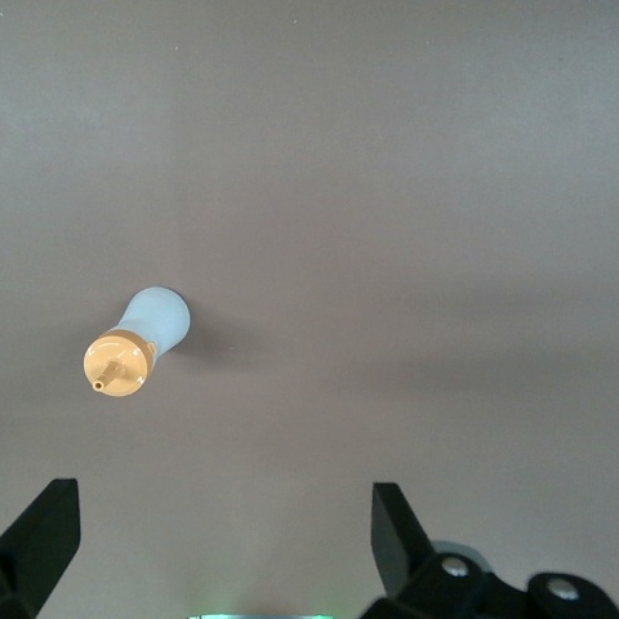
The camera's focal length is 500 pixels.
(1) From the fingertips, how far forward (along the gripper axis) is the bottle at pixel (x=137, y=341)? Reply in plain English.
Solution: 24.7 cm ahead.
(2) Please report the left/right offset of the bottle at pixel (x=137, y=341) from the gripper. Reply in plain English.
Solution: It comes to 8.9 cm to the left.
